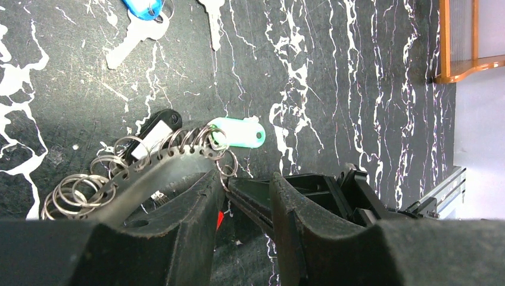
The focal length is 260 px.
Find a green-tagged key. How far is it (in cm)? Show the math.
Position in the image: (244, 131)
Edge pixels: (236, 146), (237, 119)
Apparent size = sqrt((237 - 236)**2 + (146 - 119)**2) = 27 px
Real size ~ 2.3 cm
Distance = focal length * real size / apparent size = 260 * 2.3 / 27 = 22.1 cm
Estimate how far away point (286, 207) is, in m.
0.09
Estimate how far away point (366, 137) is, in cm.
34.8
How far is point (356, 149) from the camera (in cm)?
33.5
